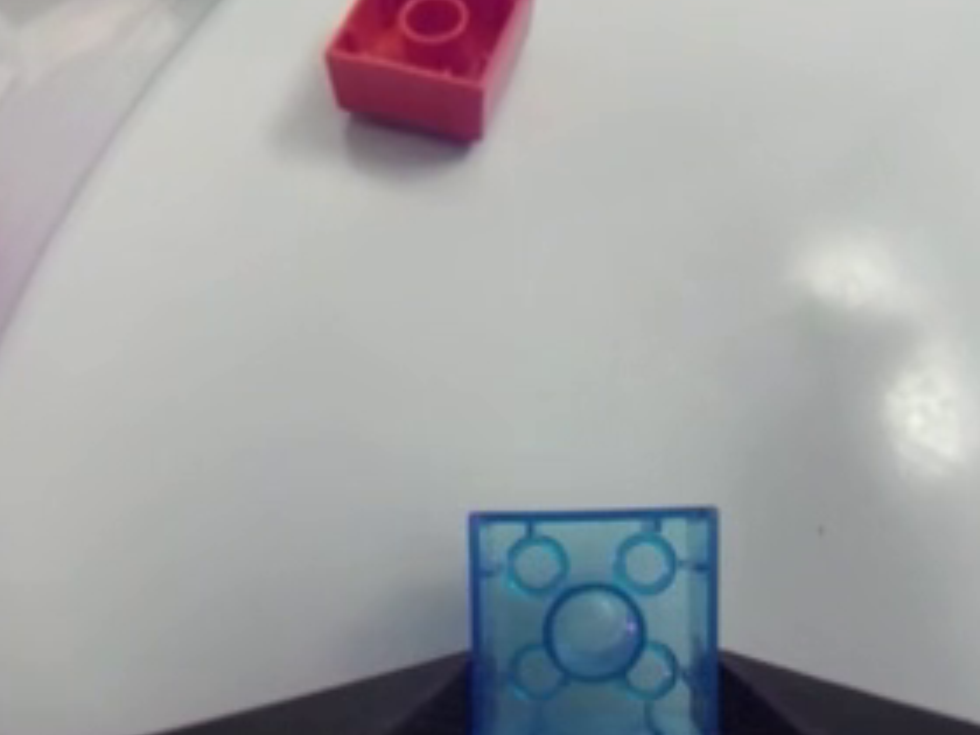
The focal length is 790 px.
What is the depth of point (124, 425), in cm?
13.2
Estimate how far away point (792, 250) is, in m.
0.156
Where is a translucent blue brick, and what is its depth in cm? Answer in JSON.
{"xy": [596, 631], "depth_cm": 10.3}
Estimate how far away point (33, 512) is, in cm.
12.7
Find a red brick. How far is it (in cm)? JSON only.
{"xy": [432, 47], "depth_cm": 13.2}
